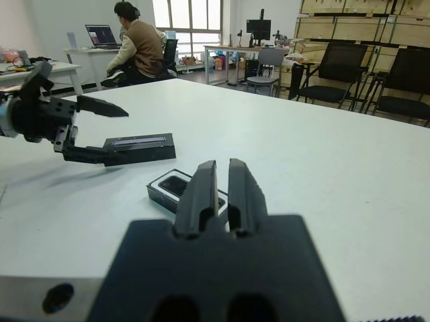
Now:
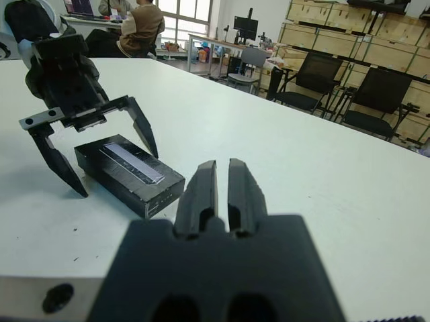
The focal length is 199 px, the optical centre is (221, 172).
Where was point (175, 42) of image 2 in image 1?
[191, 56]
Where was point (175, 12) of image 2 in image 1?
[188, 27]
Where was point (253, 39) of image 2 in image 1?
[268, 38]
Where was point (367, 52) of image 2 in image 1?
[393, 33]
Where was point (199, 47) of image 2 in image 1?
[215, 56]
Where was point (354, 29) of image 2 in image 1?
[375, 11]
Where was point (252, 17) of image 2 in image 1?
[264, 18]
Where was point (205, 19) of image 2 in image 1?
[218, 28]
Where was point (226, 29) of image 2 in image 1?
[240, 34]
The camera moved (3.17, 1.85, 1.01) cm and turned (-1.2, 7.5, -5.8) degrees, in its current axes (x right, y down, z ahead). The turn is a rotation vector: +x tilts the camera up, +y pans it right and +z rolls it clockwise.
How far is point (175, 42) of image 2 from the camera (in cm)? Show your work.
Match in image 1: (191, 56)
Lens distortion: small
Corrected for the turn = (191, 56) rotated by (1.2, -7.5, 5.8) degrees = (176, 43)
Disparity in x = 176 - 175 = 1 px, too small to triangulate
Depth by eye ≈ 435.4 cm
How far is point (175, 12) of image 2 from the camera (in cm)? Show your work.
Match in image 1: (188, 27)
Lens distortion: small
Corrected for the turn = (188, 27) rotated by (1.2, -7.5, 5.8) degrees = (176, 13)
Disparity in x = 176 - 175 = 1 px, too small to triangulate
Depth by eye ≈ 410.3 cm
